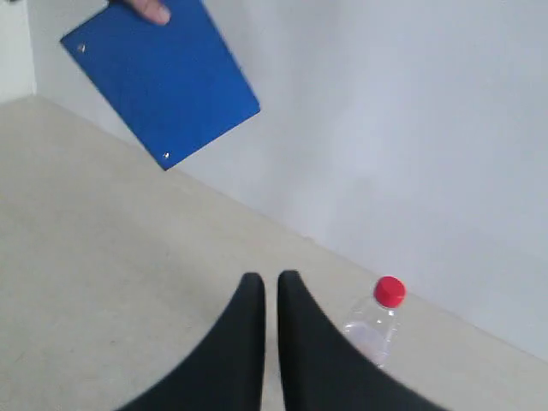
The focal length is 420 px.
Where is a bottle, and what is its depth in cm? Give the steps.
Pixel: (377, 330)
Endpoints: (353, 307), (395, 325)
Size in pixels = √((395 − 353)² + (325 − 307)²) = 46 px
Real size ≈ 5.1 cm
Distance from the camera = focal length × real size ÷ size in pixels = 420 × 5.1 ÷ 46 = 46.6 cm
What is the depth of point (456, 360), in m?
0.67
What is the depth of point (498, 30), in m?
0.52
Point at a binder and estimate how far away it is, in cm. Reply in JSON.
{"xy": [163, 80], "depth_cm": 48.6}
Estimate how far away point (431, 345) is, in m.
0.69
